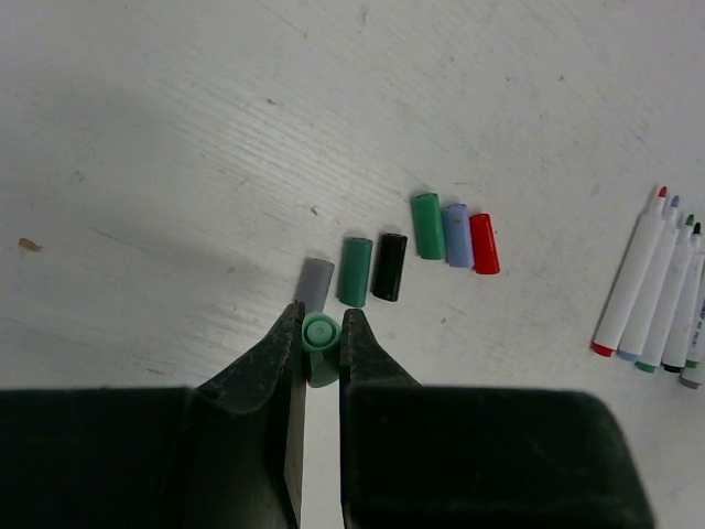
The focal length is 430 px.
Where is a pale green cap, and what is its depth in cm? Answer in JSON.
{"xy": [321, 355], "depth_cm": 11.6}
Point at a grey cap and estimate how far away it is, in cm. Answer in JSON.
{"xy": [315, 284], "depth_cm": 19.6}
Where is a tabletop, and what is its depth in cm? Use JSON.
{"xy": [165, 132], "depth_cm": 15.8}
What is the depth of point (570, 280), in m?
0.26
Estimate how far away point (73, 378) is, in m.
0.17
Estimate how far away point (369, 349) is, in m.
0.10
